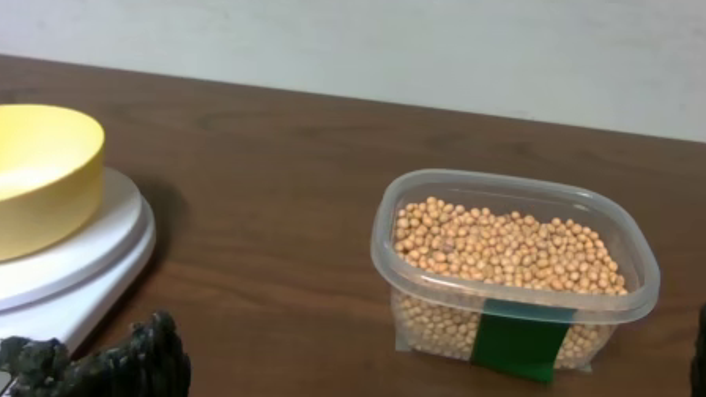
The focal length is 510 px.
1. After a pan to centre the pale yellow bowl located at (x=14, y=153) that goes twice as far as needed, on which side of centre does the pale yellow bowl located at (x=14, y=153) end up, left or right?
Right
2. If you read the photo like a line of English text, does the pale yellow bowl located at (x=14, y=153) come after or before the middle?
Before
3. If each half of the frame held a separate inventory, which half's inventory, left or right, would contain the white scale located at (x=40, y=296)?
Left
